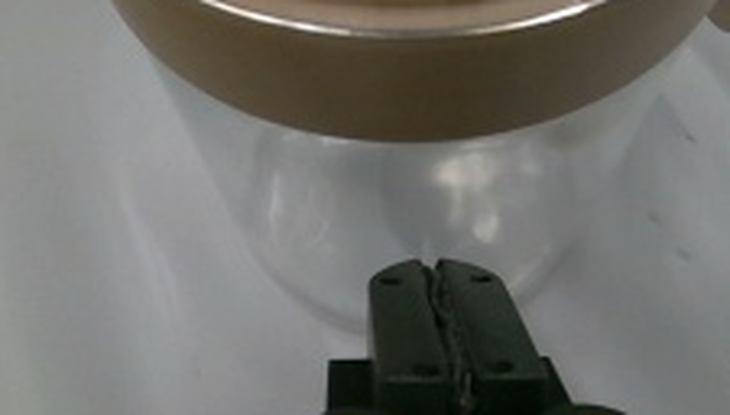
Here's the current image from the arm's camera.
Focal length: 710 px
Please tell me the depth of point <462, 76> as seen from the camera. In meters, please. 0.067 meters
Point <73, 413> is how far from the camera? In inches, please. 5.5 inches
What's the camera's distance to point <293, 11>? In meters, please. 0.064 meters
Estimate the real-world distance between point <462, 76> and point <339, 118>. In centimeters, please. 1.4 centimeters
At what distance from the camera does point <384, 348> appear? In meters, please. 0.081 meters
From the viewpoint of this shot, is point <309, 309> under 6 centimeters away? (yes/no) no
